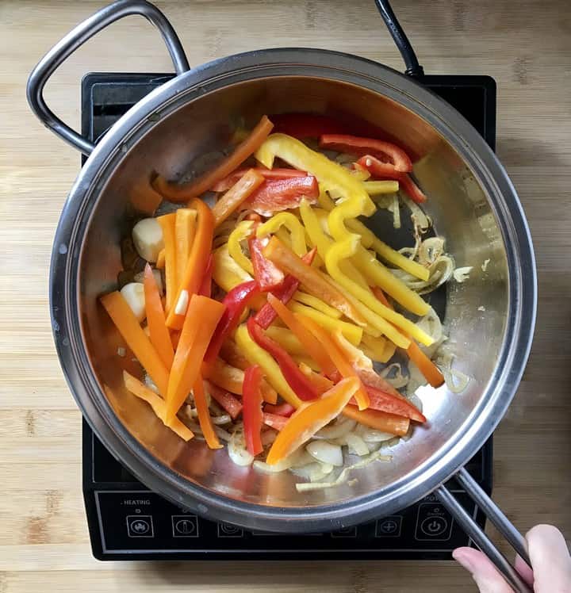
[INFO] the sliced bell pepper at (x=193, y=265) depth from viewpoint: 62.9 centimetres
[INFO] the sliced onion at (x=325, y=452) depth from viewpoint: 64.1 centimetres
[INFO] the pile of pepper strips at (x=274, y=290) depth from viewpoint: 63.9 centimetres
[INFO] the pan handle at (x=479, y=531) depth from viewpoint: 55.3 centimetres
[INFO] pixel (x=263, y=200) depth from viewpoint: 65.3 centimetres
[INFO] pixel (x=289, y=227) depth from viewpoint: 64.7 centimetres
